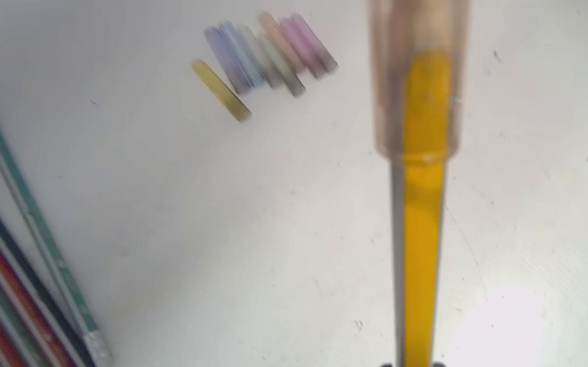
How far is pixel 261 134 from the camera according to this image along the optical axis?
0.274 metres

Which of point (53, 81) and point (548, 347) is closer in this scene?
point (548, 347)

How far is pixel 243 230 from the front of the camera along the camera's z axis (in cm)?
25.9

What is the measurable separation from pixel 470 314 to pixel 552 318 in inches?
2.57

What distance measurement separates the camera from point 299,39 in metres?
0.291

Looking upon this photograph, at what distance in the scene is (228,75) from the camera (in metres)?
0.284

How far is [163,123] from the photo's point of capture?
0.277 meters

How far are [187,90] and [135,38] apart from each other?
5.0 cm

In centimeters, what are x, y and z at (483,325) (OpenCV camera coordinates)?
(13.2, 9.4, 24.0)

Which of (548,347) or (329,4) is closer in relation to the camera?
(548,347)

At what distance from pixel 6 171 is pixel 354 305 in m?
0.219

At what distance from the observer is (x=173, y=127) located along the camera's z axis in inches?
10.88

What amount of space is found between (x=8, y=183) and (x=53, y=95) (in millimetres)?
55

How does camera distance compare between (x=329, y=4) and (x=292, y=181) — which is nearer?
(x=292, y=181)

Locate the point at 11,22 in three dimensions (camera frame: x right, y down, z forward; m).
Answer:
(-0.173, -0.098, 0.295)

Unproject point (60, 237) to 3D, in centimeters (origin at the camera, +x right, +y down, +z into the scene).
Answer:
(-12.9, 2.9, 26.1)

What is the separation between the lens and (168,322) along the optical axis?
248mm

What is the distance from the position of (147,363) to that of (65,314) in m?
0.052

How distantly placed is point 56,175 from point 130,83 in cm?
6.8

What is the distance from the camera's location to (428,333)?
6.2 centimetres

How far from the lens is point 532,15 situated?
0.299m
